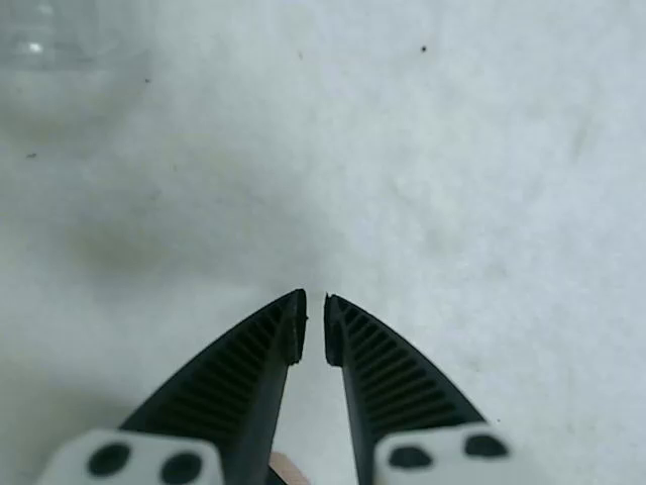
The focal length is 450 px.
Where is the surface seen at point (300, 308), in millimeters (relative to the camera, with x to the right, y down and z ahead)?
(-9, 18, 125)

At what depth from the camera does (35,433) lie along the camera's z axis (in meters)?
0.167

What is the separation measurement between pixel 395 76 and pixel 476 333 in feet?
0.275

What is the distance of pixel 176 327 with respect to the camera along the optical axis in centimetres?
14.8

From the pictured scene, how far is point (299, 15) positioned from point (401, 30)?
0.083 ft

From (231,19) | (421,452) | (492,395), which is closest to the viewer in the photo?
(421,452)

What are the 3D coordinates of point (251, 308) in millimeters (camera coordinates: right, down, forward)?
(-26, 21, 145)

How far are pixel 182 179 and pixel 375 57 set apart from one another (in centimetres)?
6.2

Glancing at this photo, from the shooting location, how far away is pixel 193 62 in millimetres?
117

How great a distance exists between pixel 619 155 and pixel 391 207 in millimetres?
63

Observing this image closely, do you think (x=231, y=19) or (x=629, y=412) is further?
(x=629, y=412)

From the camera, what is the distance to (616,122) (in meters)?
0.120

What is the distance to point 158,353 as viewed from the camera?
5.98 inches

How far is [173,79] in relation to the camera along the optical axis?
118 mm

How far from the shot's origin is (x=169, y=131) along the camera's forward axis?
4.86 inches

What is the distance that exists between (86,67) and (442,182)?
0.099 m

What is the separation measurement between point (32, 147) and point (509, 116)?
12.9cm

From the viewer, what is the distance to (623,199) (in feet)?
0.424

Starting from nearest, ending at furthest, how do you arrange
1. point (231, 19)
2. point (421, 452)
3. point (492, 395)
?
1. point (421, 452)
2. point (231, 19)
3. point (492, 395)

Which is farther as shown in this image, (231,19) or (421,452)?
(231,19)

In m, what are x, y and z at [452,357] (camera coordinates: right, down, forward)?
(0.039, 0.038, 0.151)

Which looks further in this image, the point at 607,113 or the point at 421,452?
the point at 607,113

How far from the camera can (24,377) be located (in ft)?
0.514
